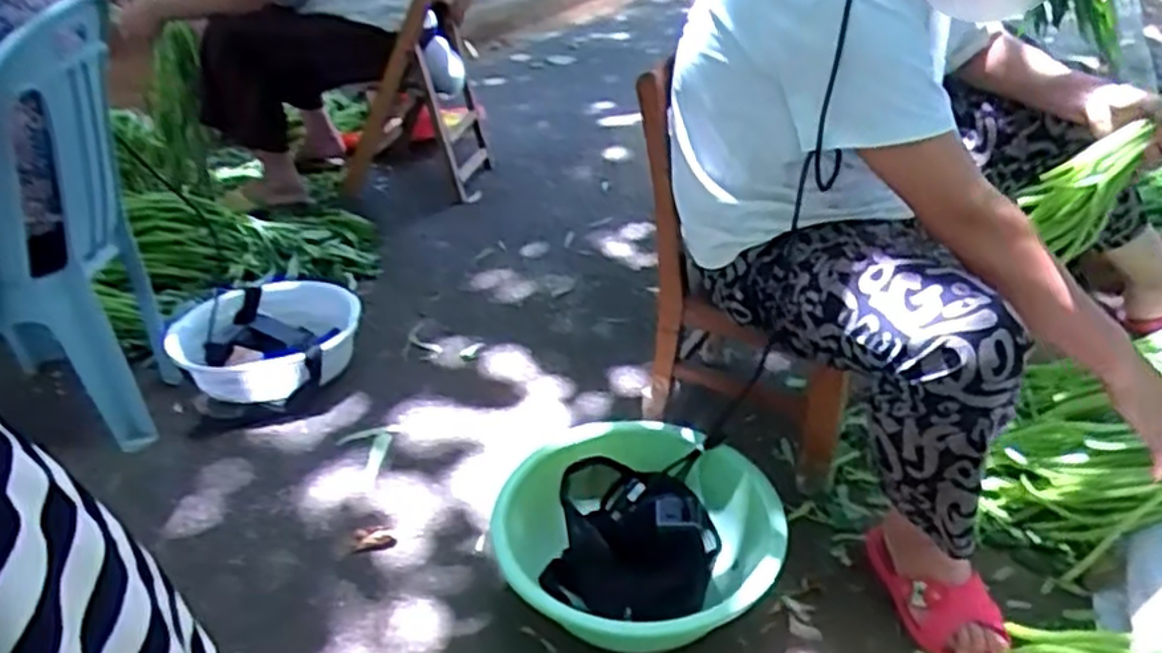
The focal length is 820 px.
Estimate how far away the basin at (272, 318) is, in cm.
149.5
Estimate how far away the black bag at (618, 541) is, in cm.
104.8
